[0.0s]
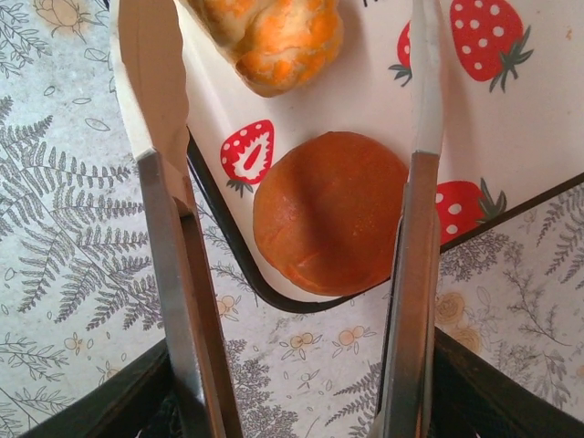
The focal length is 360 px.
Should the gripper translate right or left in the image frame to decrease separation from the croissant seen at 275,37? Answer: left
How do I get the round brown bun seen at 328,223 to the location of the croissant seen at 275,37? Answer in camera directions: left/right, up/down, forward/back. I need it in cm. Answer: left: 2.5 / up: 8.1 / back: 1.9
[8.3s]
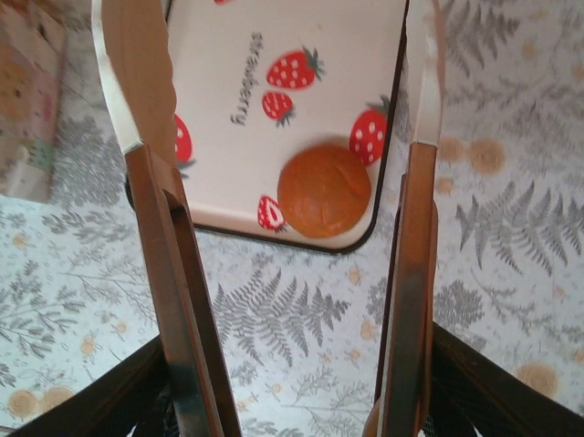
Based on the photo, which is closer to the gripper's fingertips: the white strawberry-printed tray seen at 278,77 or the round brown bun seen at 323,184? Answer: round brown bun
